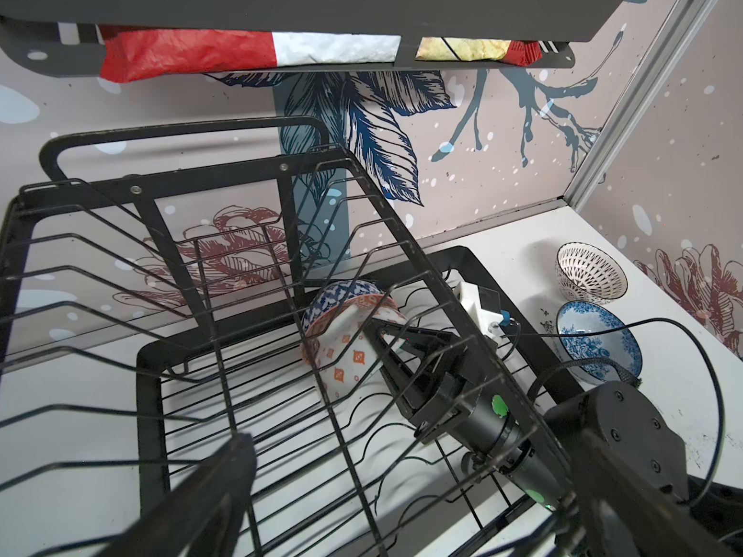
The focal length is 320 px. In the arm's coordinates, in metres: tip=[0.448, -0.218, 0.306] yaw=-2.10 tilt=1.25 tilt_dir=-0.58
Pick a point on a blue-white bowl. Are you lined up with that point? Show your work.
Blue-white bowl: at (323, 303)
Going straight down, the gripper lands: below the picture
Offset right in the picture ≈ -0.059 m
Offset up in the picture ≈ 0.184 m
Picture right, in the arm's axes = (cos(yaw), sin(yaw)) = (cos(-2.10), sin(-2.10)) = (-0.505, -0.863)
Picture up, in the arm's axes = (-sin(yaw), cos(yaw)) = (0.863, -0.505)
Move = offset right * picture right + offset up * picture up = -0.059 * (-0.505, -0.863) + 0.184 * (0.863, -0.505) = (0.189, -0.042) m
New position = tip + move = (0.448, -0.218) + (0.189, -0.042) = (0.637, -0.260) m
Distance to move = sqrt(0.189^2 + (-0.042)^2) = 0.194 m
Lined up (within 0.02 m)? 0.194 >= 0.02, so no
